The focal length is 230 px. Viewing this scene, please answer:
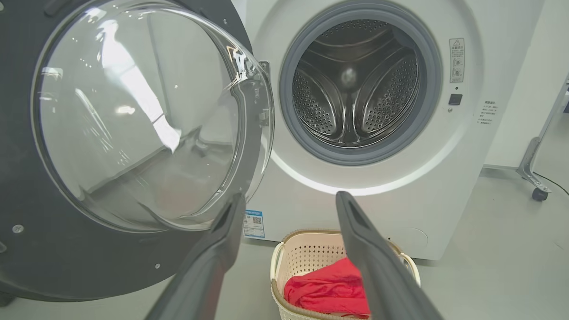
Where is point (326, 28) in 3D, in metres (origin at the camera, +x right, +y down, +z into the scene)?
(0.081, -0.249, 0.446)

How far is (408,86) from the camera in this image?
1.620 feet

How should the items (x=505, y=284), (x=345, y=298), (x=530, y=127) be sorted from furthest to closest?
(x=530, y=127)
(x=505, y=284)
(x=345, y=298)

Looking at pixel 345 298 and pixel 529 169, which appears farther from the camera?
pixel 529 169

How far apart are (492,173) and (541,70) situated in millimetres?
483

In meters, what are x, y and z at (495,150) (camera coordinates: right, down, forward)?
(0.984, -0.046, 1.036)

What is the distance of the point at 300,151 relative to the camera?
560mm

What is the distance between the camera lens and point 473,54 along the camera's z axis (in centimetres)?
41.3

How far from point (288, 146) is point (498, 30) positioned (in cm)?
44.1

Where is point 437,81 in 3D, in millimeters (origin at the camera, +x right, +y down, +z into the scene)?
(298, -153, 446)

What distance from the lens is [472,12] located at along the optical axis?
38.4 cm

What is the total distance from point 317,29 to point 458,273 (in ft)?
2.431

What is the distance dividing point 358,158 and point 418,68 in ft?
0.722

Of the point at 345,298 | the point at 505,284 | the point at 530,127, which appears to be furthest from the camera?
the point at 530,127

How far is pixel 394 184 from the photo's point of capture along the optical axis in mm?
545

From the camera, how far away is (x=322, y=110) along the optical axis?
575 mm

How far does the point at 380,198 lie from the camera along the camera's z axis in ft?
1.876

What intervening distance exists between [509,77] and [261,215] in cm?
62.3

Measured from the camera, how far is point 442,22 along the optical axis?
0.404 metres

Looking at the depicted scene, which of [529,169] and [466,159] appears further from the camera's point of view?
[529,169]

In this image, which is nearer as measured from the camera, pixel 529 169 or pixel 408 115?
pixel 408 115

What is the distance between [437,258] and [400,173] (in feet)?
1.055

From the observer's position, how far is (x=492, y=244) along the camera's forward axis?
739 mm
